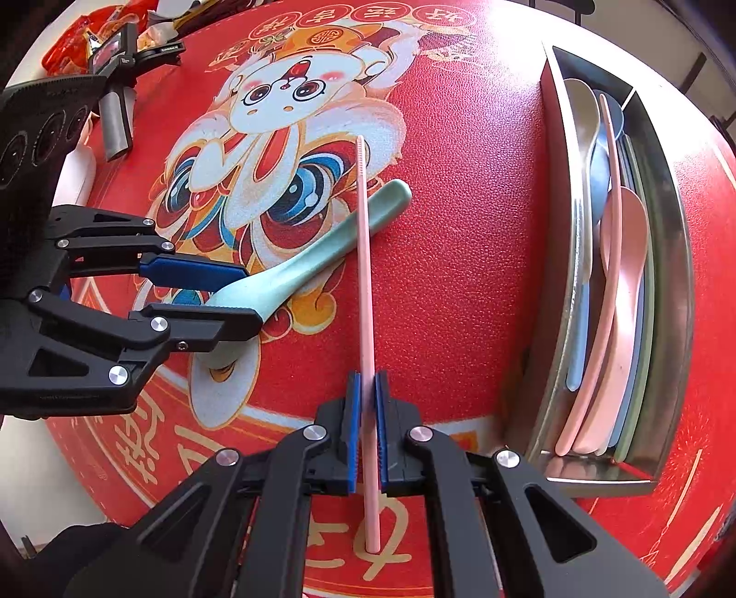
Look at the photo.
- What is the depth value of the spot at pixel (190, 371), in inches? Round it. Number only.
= 6
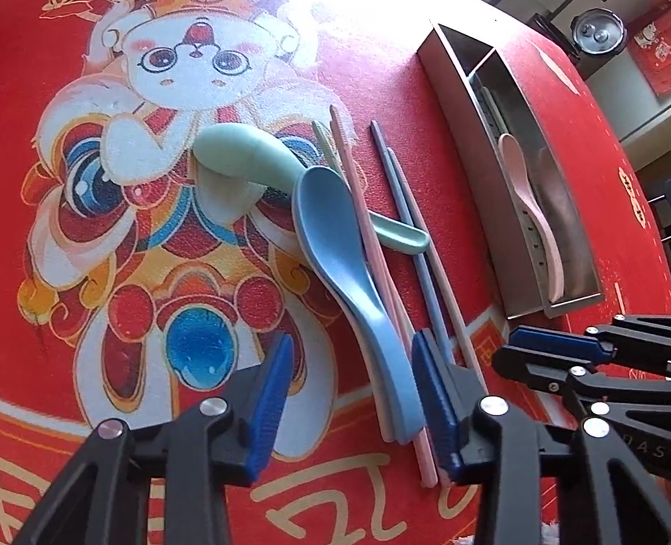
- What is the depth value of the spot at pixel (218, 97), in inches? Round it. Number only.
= 8
